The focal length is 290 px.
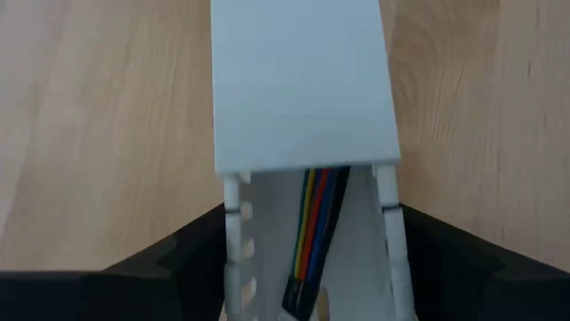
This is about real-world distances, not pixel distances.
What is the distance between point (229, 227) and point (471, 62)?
0.126 metres

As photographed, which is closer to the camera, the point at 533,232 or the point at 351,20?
the point at 351,20

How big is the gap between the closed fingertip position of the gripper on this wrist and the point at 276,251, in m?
0.021

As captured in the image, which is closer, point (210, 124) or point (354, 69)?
point (354, 69)

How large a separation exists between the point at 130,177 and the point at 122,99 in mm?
41

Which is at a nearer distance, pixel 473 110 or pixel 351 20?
pixel 351 20

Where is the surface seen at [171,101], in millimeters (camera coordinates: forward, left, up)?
(144, 58, 31)

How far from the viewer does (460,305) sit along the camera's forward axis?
6.8 cm

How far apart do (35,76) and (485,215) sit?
0.234m

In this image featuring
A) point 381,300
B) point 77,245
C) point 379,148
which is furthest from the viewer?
point 77,245

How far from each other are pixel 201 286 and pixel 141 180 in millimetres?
87

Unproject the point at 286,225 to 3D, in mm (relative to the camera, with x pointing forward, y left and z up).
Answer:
(112, 0, -24)

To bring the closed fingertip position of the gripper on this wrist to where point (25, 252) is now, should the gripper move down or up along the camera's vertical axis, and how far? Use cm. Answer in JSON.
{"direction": "down", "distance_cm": 2.5}

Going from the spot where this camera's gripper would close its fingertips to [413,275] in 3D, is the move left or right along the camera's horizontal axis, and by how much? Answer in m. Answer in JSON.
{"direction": "right", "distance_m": 0.028}

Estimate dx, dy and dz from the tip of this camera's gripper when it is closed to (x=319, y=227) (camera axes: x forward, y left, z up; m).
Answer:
(0.001, -0.002, -0.006)

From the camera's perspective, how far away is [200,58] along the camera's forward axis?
0.145 metres

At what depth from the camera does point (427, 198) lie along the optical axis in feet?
0.399

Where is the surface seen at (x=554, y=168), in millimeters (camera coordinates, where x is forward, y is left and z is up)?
(117, -110, -2)

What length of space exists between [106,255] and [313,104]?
0.407 feet

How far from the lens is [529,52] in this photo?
0.125 m

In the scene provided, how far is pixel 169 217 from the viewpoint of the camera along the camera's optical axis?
0.442 feet

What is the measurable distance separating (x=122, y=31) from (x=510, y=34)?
0.190m

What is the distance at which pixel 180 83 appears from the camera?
0.144 meters

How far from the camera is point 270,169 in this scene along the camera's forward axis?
0.260 feet

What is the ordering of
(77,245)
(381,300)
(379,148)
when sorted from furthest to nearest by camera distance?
(77,245)
(381,300)
(379,148)

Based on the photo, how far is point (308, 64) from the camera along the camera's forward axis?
0.270ft

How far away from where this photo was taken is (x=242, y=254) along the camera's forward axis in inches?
3.22
